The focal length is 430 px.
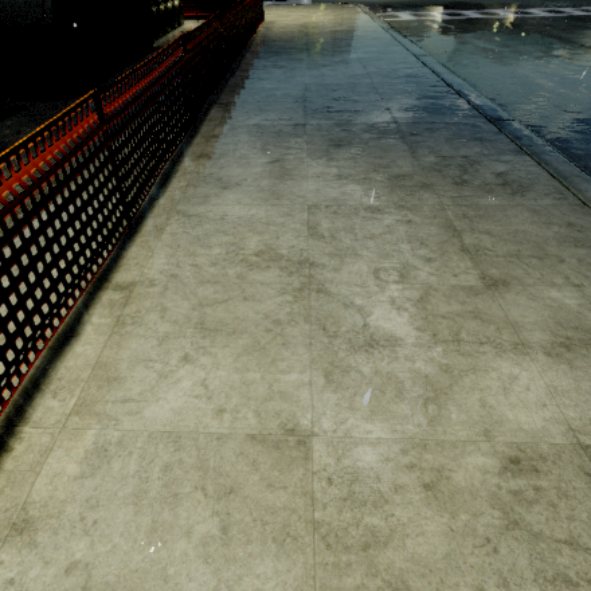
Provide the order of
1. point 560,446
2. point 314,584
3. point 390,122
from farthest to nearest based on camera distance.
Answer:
point 390,122
point 560,446
point 314,584

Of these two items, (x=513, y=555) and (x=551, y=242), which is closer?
(x=513, y=555)

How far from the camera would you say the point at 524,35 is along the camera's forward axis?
549 inches

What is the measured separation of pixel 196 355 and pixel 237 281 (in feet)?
2.49

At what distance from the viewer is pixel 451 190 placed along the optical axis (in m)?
4.31

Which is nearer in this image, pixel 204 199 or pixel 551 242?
pixel 551 242

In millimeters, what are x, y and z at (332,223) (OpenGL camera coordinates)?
(309, 628, -3773)

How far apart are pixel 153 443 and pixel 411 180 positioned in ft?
11.9

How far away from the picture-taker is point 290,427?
2.12 meters

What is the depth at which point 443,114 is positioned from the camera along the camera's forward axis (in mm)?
6332

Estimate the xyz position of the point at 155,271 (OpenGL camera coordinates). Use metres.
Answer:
(-1.07, 0.18, -3.18)

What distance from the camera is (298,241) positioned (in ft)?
11.6

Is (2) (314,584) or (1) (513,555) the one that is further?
(1) (513,555)

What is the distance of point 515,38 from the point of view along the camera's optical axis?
1357 centimetres

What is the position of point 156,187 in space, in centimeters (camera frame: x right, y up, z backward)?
(-145, 112, -439)

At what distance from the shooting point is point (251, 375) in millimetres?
2389

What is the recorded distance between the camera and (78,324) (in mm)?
2709

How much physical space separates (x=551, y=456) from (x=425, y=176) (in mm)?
3224

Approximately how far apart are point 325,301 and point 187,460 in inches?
54.4

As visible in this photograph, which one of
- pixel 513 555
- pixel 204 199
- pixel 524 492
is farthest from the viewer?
pixel 204 199

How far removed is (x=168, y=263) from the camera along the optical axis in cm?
327

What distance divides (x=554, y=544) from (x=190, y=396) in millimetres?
1714

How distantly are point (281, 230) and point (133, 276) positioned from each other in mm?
1278
